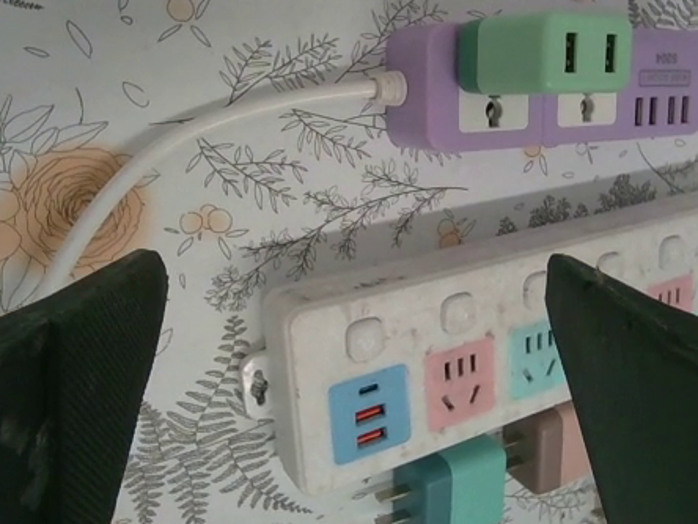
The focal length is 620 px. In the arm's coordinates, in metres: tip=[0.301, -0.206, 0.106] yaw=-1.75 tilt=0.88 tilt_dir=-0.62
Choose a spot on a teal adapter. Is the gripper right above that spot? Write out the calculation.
Teal adapter: pixel (445, 504)
Where the gripper would land: (240, 215)
Offset right in the image ≈ 0.082 m
Offset up in the image ≈ -0.128 m
Image right, in the arm's axes = (cos(yaw), sin(yaw)) = (cos(-1.75), sin(-1.75)) = (-0.178, -0.984)
Image up, in the arm's axes = (-sin(yaw), cos(yaw)) = (0.984, -0.178)
Move = offset right × image right + offset up × image up = 0.082 × (-0.178, -0.984) + (-0.128) × (0.984, -0.178) = (-0.141, -0.058) m
New position = tip + move = (0.301, -0.206) + (-0.141, -0.058) = (0.160, -0.264) m
Length of the move = √((-0.141)² + (-0.058)²) = 0.152 m
Lined up (within 0.02 m)? 0.152 ≥ 0.02, so no
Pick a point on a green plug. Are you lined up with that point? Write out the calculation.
Green plug: pixel (544, 55)
Where the gripper would land: (240, 215)
Offset right in the image ≈ 0.073 m
Offset up in the image ≈ 0.055 m
Image right, in the arm's axes = (cos(yaw), sin(yaw)) = (cos(-1.75), sin(-1.75)) = (-0.178, -0.984)
Image up, in the arm's axes = (-sin(yaw), cos(yaw)) = (0.984, -0.178)
Move = offset right × image right + offset up × image up = 0.073 × (-0.178, -0.984) + 0.055 × (0.984, -0.178) = (0.041, -0.082) m
New position = tip + move = (0.301, -0.206) + (0.041, -0.082) = (0.342, -0.288) m
Length of the move = √(0.041² + (-0.082)²) = 0.092 m
Lined up (within 0.02 m)? 0.092 ≥ 0.02, so no
